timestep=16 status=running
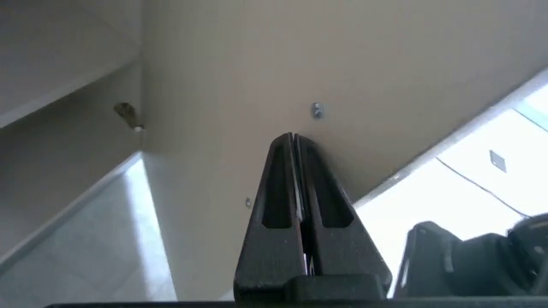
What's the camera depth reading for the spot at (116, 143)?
about 63.9 centimetres
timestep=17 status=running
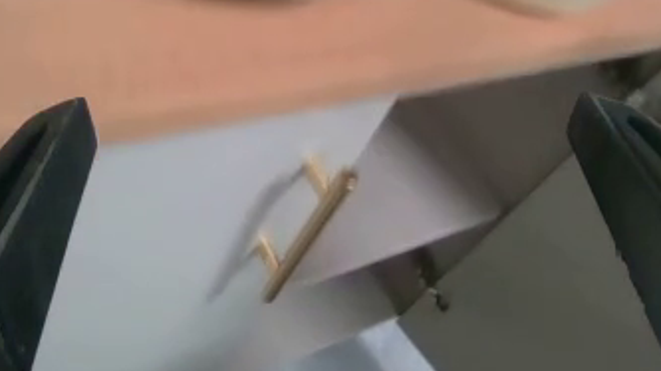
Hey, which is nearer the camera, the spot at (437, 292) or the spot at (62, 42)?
the spot at (62, 42)
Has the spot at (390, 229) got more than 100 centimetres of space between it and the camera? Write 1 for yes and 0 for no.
0
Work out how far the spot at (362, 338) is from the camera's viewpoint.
about 108.9 centimetres
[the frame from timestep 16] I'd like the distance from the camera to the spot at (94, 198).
about 66.3 centimetres
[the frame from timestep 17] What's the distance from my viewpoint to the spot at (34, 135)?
about 10.8 centimetres
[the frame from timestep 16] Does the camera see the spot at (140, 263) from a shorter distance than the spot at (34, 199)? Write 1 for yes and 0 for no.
0
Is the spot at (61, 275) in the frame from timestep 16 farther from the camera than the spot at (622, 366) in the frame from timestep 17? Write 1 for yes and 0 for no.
0
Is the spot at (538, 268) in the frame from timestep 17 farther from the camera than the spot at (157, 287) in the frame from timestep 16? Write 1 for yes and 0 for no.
1
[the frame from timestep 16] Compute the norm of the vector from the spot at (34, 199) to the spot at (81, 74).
about 30.6 centimetres
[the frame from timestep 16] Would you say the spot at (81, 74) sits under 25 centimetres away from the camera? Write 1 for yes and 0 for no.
0
